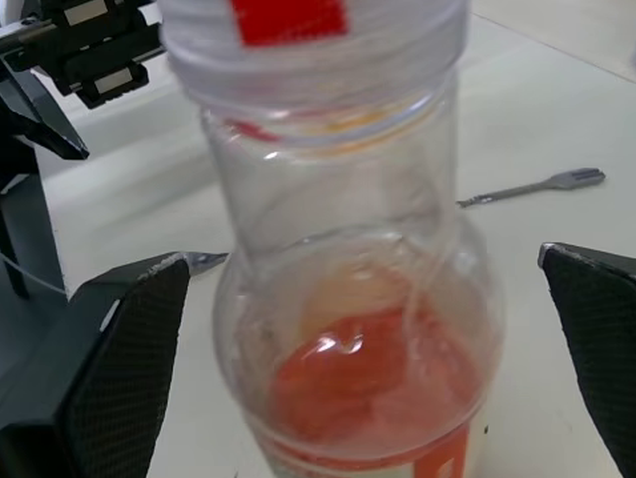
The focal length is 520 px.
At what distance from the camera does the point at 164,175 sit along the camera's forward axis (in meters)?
0.361

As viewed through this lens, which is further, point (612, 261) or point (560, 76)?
point (560, 76)

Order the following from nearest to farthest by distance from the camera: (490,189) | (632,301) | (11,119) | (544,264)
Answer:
(632,301) < (544,264) < (11,119) < (490,189)

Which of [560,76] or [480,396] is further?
[560,76]

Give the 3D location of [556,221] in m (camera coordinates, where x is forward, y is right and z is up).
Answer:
(0.278, 0.127, 0.009)

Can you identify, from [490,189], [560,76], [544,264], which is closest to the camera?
[544,264]

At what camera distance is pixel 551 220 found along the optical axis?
0.279 meters

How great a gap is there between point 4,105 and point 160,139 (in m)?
0.178

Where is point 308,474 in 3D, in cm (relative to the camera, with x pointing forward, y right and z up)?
(11.5, -0.2, -5.2)

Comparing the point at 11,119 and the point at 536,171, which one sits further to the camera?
the point at 536,171

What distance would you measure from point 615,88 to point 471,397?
344mm

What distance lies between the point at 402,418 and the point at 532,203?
219 mm

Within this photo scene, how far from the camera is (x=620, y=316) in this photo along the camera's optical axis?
0.078 meters

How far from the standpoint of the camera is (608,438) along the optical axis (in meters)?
0.083

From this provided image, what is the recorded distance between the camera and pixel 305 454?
10.9cm

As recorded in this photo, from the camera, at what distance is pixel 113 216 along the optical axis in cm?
33.6

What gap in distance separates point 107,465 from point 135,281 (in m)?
0.025

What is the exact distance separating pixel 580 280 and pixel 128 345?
7.3 centimetres

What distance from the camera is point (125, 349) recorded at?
7.1 cm

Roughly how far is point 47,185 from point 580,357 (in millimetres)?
372

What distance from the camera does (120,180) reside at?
364 mm

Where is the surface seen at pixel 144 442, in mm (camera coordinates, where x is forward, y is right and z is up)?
(77, -26, -30)

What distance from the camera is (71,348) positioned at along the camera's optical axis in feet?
0.209
